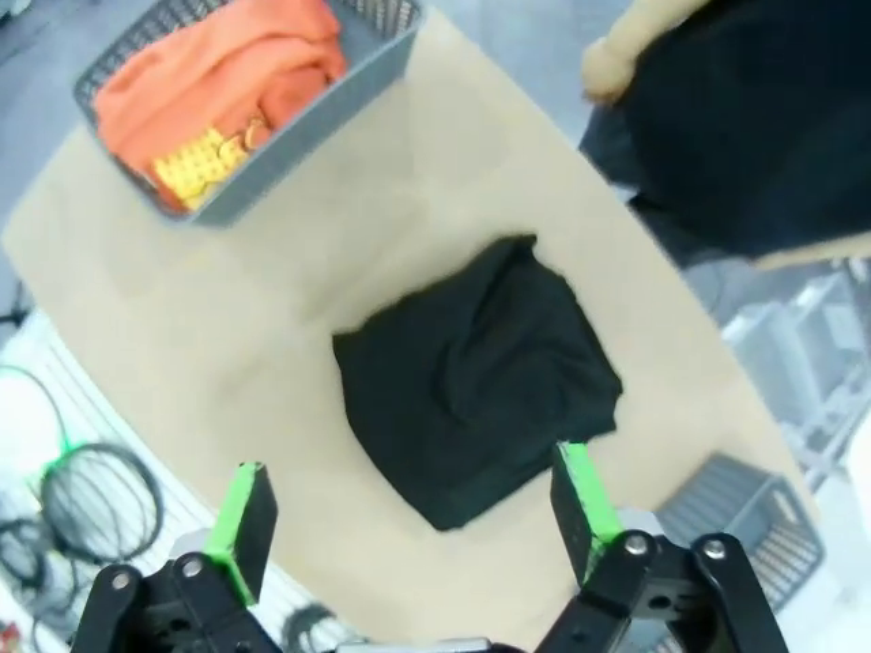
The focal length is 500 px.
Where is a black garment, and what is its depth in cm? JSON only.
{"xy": [485, 367], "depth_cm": 45.9}
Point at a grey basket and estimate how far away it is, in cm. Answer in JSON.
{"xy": [379, 27], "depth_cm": 47.0}
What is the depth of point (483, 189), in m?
0.518
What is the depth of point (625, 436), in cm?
55.9
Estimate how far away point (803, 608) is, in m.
1.192
